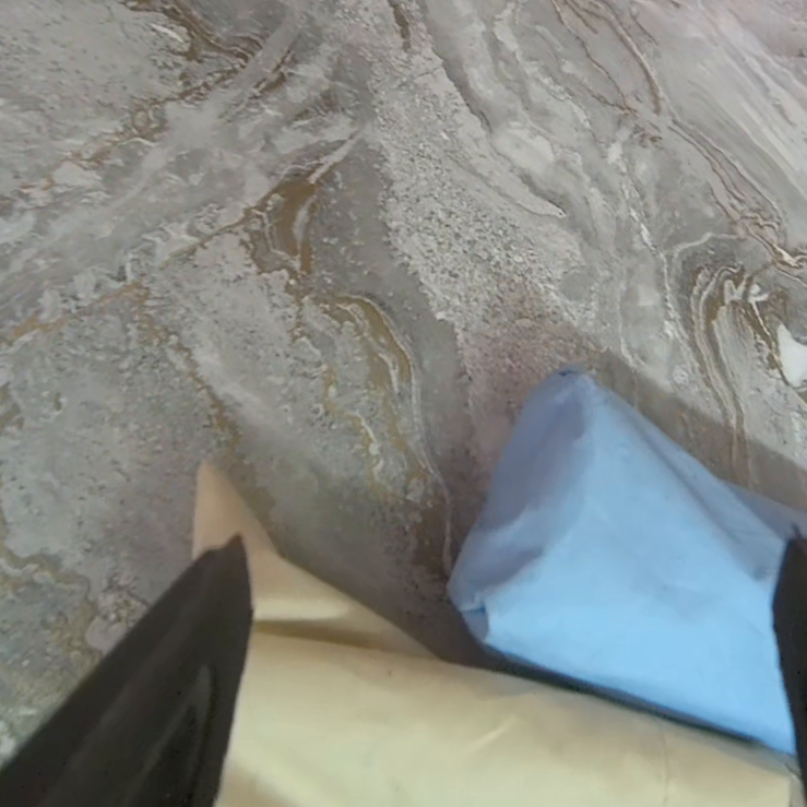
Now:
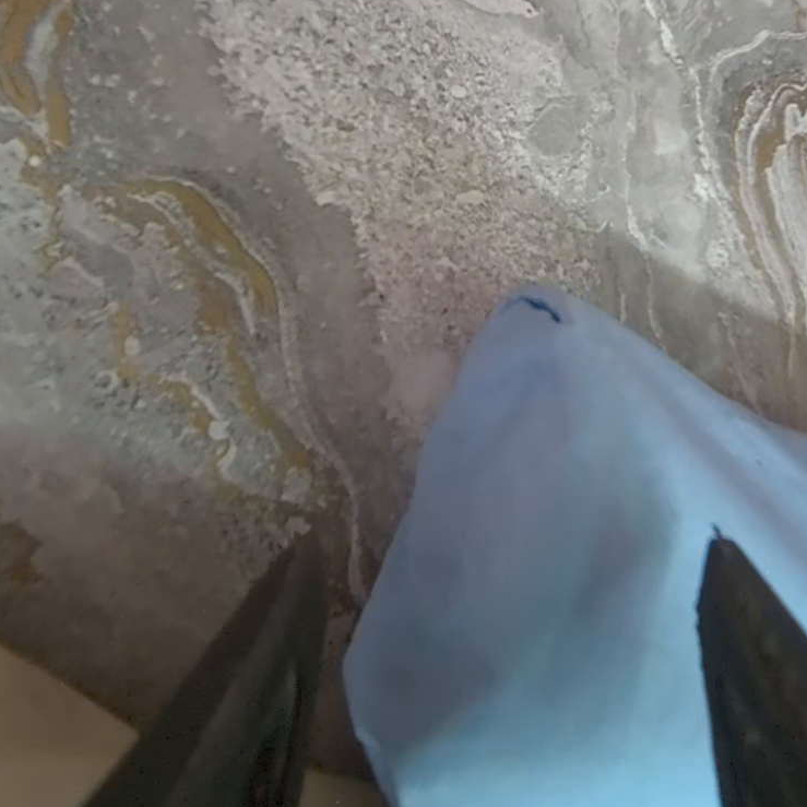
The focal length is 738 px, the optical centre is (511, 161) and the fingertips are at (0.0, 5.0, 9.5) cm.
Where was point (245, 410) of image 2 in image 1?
[389, 438]
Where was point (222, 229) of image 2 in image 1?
[383, 328]
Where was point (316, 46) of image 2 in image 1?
[439, 228]
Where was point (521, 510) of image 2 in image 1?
[556, 466]
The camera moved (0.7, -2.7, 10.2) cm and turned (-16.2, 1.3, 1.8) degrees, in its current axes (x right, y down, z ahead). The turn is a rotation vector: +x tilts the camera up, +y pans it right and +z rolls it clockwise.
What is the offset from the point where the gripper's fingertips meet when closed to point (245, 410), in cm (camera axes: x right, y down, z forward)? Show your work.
Match in image 1: (389, 438)
Lens distortion: small
Corrected for the turn = (389, 438) rotated by (16.2, -1.3, -1.8) degrees = (385, 222)
Shift in y = 222 − 410 = -188 px
Pixels from centre = 222 − 161 = 61 px
Depth = (focal length × move down − pixels from centre × move ahead) ÷ shift = (738 × (-2.7) − 61 × 10.2) ÷ (-188) = (-1992.6 − 622.2) ÷ (-188) = -2614.8 ÷ (-188) = 13.9 cm
Right of the camera ≈ -5.0 cm
Down from the camera ≈ 4.4 cm
Offset = (right, down, depth) − fingertips = (-5.0, 4.4, 13.9) − (0.0, 5.0, 9.5) = (-5.0, -0.6, 4.4) cm
Between the fingers? no
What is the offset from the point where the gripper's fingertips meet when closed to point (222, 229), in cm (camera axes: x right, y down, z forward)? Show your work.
Match in image 1: (383, 328)
Lens distortion: small
Corrected for the turn = (383, 328) rotated by (16.2, -1.3, -1.8) degrees = (371, 121)
Shift in x = 371 − 222 = 149 px
Pixels from centre = 371 − 511 = -140 px
Depth = (focal length × move right − pixels from centre × move ahead) ÷ shift = (738 × 0.7 − (-140) × 10.2) ÷ 149 = (516.6 − (-1428)) ÷ 149 = 1944.6 ÷ 149 = 13.1 cm
Right of the camera = (x − centre x) × depth ÷ focal length = (222 − 511) × 13.1 ÷ 738 = -5.1 cm
Down from the camera = (y − centre y) × depth ÷ focal length = (229 − 161) × 13.1 ÷ 738 = 1.2 cm
Offset = (right, down, depth) − fingertips = (-5.1, 1.2, 13.1) − (0.0, 5.0, 9.5) = (-5.1, -3.8, 3.6) cm
Between the fingers? no
